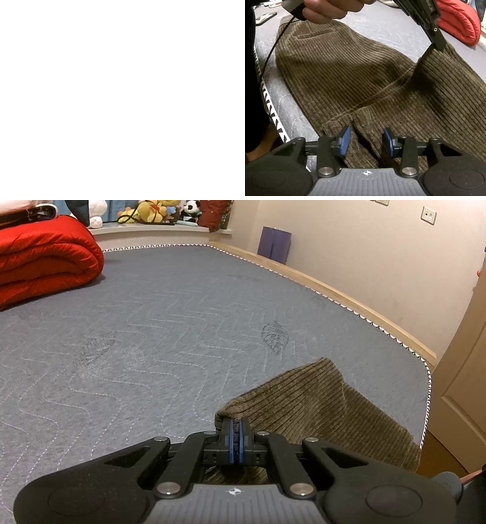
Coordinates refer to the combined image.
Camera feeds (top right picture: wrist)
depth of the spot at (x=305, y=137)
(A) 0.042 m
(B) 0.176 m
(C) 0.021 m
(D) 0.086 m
(B)
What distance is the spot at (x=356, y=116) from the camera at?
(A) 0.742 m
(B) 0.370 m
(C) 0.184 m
(C)
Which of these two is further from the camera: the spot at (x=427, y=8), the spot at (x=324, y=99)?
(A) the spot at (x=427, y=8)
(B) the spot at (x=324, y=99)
(B)
